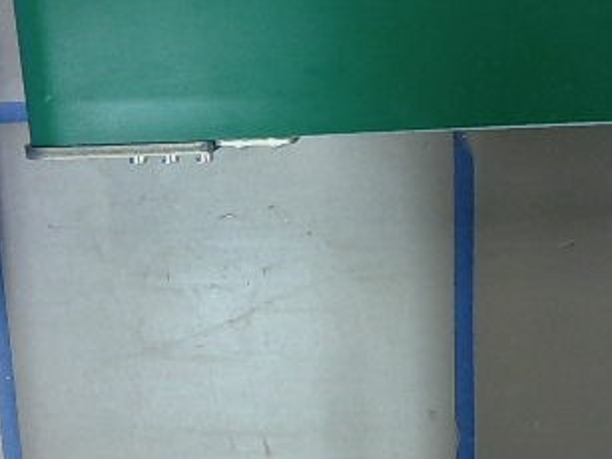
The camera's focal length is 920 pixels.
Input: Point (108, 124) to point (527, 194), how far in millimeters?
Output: 202
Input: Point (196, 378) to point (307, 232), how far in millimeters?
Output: 98
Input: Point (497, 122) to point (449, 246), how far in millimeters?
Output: 101
